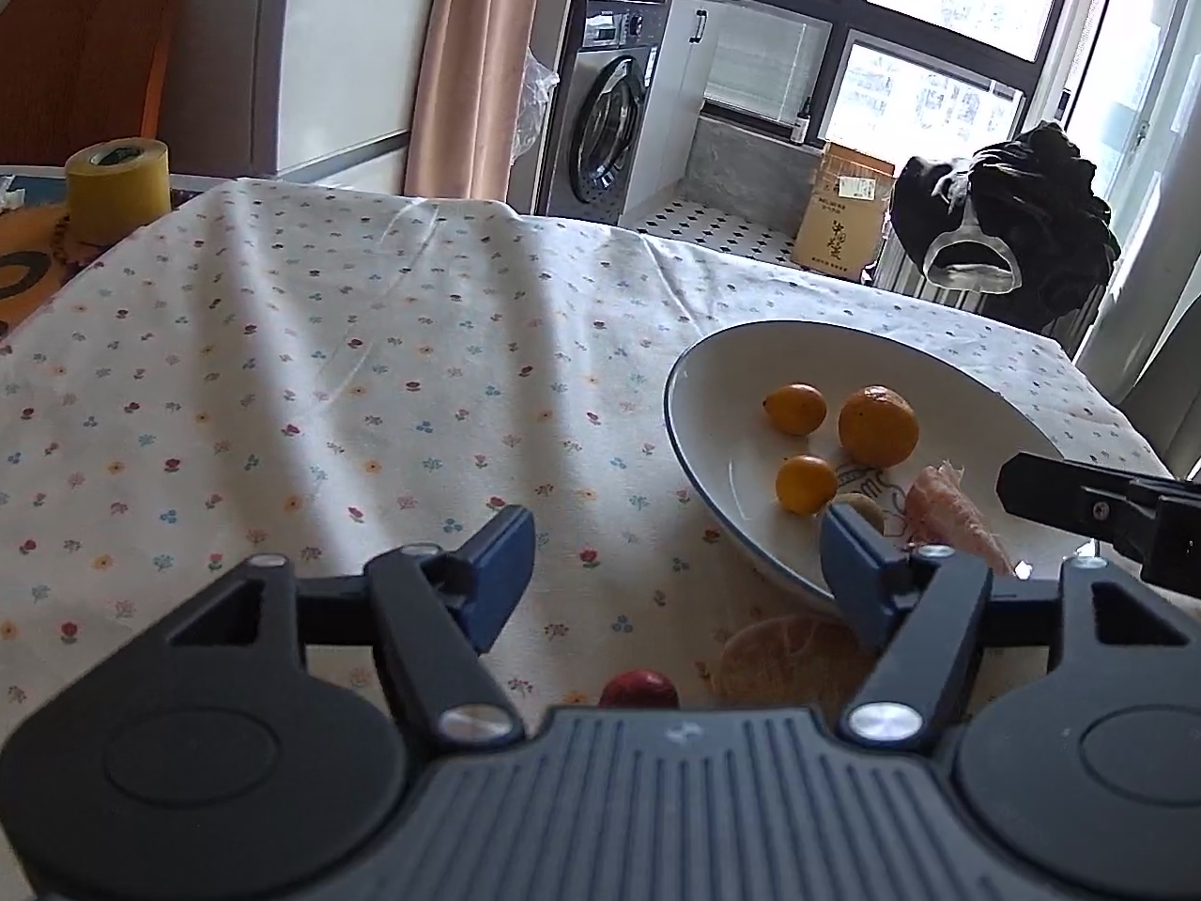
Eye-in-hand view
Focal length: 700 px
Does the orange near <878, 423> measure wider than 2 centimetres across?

yes

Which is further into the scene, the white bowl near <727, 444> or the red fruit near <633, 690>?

white bowl

